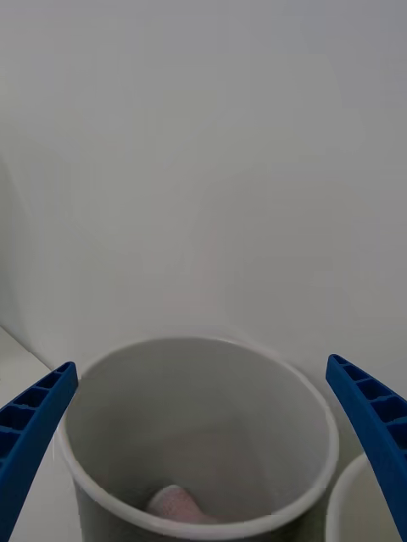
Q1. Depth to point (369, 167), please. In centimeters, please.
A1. 23.3 centimeters.

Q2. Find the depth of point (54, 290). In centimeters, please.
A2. 54.6 centimeters.

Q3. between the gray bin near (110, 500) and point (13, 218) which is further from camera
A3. Point (13, 218).

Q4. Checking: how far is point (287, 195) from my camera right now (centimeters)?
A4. 27.4 centimeters.

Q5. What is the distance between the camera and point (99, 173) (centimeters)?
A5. 41.6 centimeters.

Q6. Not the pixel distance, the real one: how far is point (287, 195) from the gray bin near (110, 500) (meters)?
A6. 0.242 meters.

